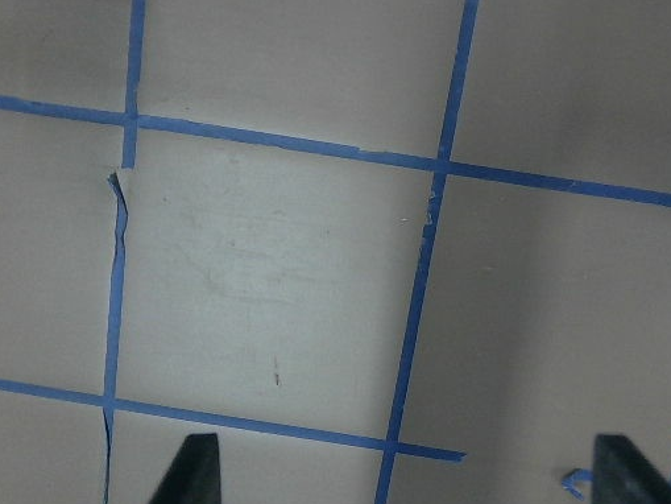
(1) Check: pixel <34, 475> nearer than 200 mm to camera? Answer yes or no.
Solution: no
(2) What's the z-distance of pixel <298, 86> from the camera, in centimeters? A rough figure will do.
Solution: 46 cm
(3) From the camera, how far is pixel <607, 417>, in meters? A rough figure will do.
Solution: 0.50 m
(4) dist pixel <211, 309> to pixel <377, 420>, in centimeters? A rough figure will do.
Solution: 17 cm
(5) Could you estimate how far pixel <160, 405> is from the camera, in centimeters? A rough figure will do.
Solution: 53 cm
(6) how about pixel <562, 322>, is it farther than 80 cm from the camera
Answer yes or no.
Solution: no
